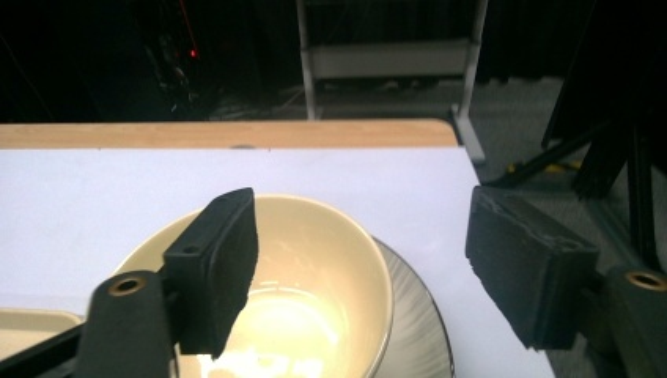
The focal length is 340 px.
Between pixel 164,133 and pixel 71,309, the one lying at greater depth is pixel 164,133.
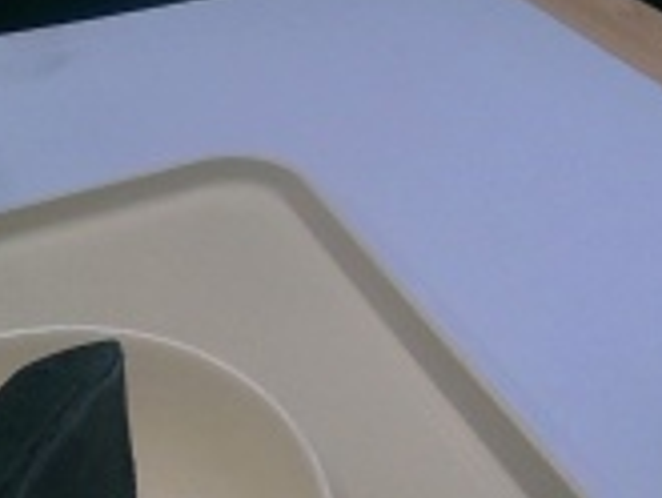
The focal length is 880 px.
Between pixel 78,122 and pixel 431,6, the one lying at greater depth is pixel 431,6.
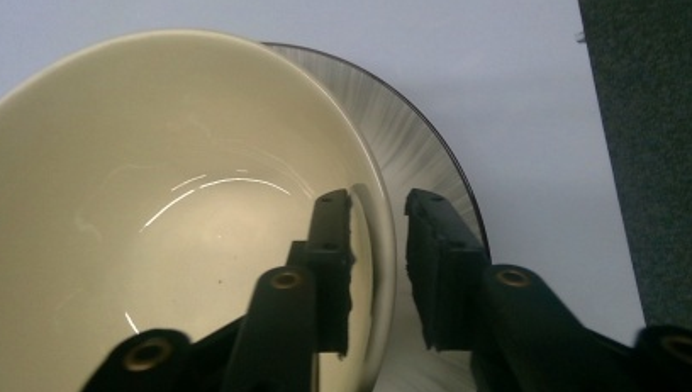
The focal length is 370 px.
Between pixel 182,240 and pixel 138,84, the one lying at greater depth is pixel 182,240.
